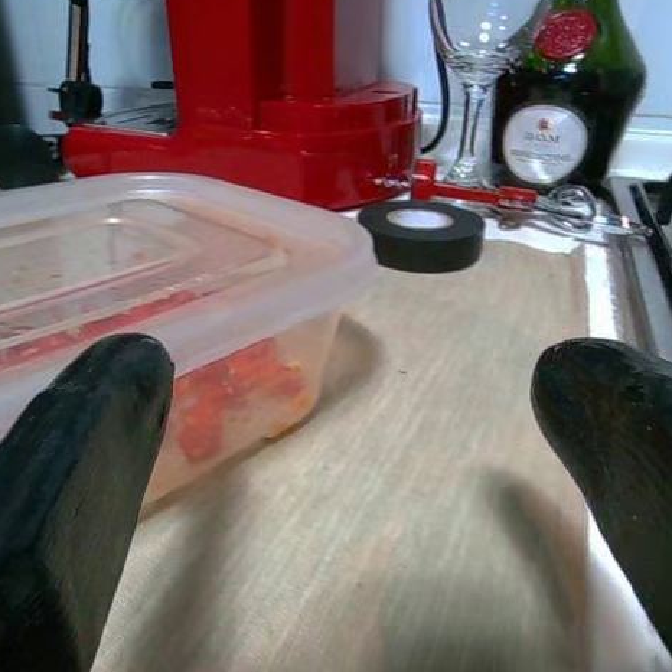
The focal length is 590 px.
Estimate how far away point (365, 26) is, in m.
0.440
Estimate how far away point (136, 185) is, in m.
0.235
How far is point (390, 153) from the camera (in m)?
0.406
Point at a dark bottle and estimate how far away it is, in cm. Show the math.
Position in the image: (566, 101)
Edges: (500, 78), (643, 90)
Size in the image = √((643 - 500)² + (90 - 78)²) = 144 px
Real size ≈ 9.3 cm
Depth = focal length × real size / size in the image = 590 × 9.3 / 144 = 38.1 cm
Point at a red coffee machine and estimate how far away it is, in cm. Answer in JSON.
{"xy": [287, 113], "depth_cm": 37.0}
